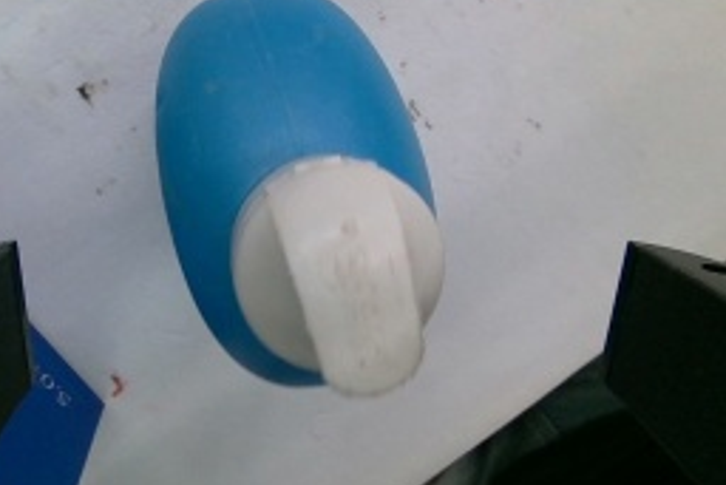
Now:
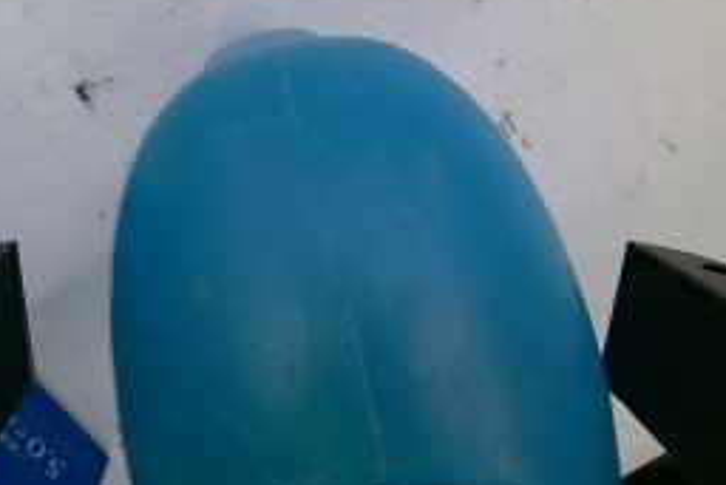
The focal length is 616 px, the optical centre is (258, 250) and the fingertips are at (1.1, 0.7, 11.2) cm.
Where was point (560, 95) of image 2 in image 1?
[449, 87]
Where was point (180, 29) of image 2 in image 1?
[160, 42]
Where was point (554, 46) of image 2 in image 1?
[442, 51]
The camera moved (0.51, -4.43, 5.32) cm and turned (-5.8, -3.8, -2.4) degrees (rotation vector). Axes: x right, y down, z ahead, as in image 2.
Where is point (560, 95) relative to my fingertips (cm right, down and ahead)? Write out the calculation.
Same point in image 1: (449, 87)
Lens distortion: small
With the camera's turn undone = (449, 87) rotated by (5.8, 3.8, 2.4) degrees = (510, 23)
Shift in y = 23 - 95 = -72 px
Pixels from centre = 23 - 250 = -227 px
Depth = (focal length * move down - pixels from centre * move ahead) / shift = (616 * (-4.43) - (-227) * 5.32) / (-72) = (-2728.88 - (-1207.64)) / (-72) = -1521.24 / (-72) = 21.1 cm
Right of the camera = (x - centre x) * depth / focal length = (560 - 258) * 21.1 / 616 = 10.3 cm
Down from the camera = (y - centre y) * depth / focal length = (95 - 250) * 21.1 / 616 = -5.3 cm
Offset = (right, down, depth) - fingertips = (10.3, -5.3, 21.1) - (1.1, 0.7, 11.2) = (9.2, -6.0, 9.9) cm
Between the fingers? no
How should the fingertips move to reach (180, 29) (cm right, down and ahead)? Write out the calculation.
Same point in image 1: (160, 42)
Lens distortion: small
With the camera's turn undone = (160, 42) rotated by (5.8, 3.8, 2.4) degrees = (209, -31)
Shift in y = -31 - 29 = -60 px
Pixels from centre = -31 - 250 = -281 px
Depth = (focal length * move down - pixels from centre * move ahead) / shift = (616 * (-4.43) - (-281) * 5.32) / (-60) = (-2728.88 - (-1494.92)) / (-60) = -1233.96 / (-60) = 20.6 cm
Right of the camera = (x - centre x) * depth / focal length = (180 - 258) * 20.6 / 616 = -2.6 cm
Down from the camera = (y - centre y) * depth / focal length = (29 - 250) * 20.6 / 616 = -7.4 cm
Offset = (right, down, depth) - fingertips = (-2.6, -7.4, 20.6) - (1.1, 0.7, 11.2) = (-3.7, -8.1, 9.4) cm
Between the fingers? no
